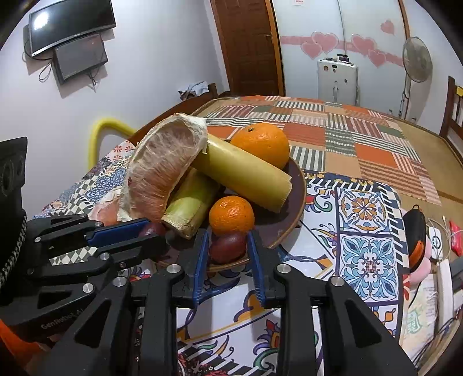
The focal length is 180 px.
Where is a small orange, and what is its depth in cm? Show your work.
Position in the image: (232, 213)
Edge pixels: (208, 218), (253, 212)
Apparent size = √((253 - 208)² + (218 - 212)²) = 45 px
Real size ≈ 3.5 cm
Distance from the camera = focal length · real size / apparent size = 180 · 3.5 / 45 = 14.0 cm
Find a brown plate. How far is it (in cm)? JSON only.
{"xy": [274, 227], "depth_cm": 13.8}
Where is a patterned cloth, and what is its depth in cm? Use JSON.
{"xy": [352, 141], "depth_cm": 55.5}
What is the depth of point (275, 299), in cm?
6.5
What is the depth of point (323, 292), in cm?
6.2
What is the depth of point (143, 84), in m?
1.258
